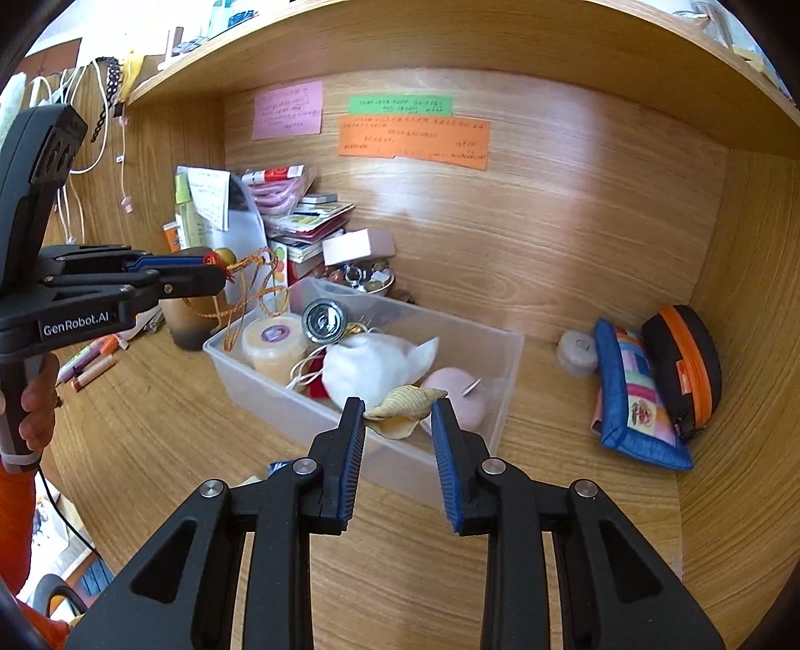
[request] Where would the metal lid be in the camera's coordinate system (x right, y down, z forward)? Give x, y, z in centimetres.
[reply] [-6.3, -1.0, 27.1]
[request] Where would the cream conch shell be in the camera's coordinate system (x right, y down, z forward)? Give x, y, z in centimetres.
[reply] [0.5, 3.0, 12.8]
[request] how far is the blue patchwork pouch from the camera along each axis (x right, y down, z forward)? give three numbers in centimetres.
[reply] [23.0, 6.5, 22.4]
